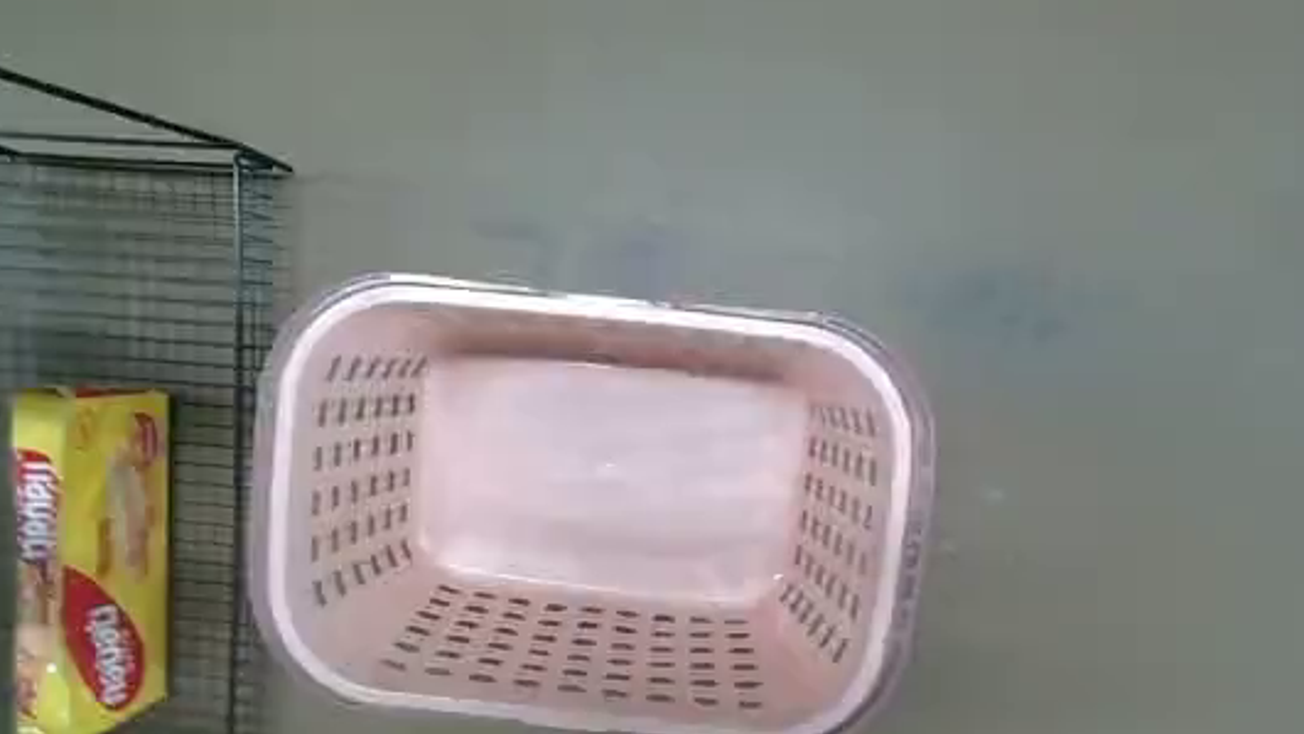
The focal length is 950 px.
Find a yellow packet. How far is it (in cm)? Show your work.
Location: (89, 465)
Edges: (18, 569), (165, 569)
Size in the image = 165 - 18 = 147 px
Real size ~ 8.8 cm
Distance from the camera = focal length * real size / size in the image = 950 * 8.8 / 147 = 56.9 cm
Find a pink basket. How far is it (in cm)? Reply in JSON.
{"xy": [546, 509], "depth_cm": 59.2}
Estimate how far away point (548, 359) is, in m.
0.580
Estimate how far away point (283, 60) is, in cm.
57.2
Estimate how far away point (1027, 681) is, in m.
0.599
